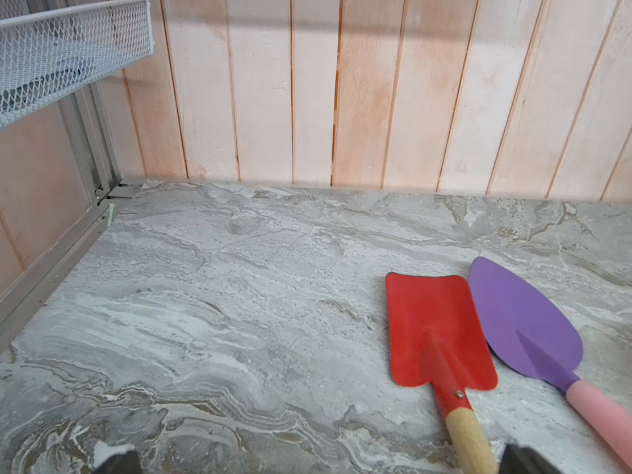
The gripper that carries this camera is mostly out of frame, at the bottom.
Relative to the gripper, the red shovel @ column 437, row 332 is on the right.
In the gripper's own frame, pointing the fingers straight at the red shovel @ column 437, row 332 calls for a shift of 0.081m right and 0.081m down.
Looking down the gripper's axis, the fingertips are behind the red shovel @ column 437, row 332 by 0.149m.
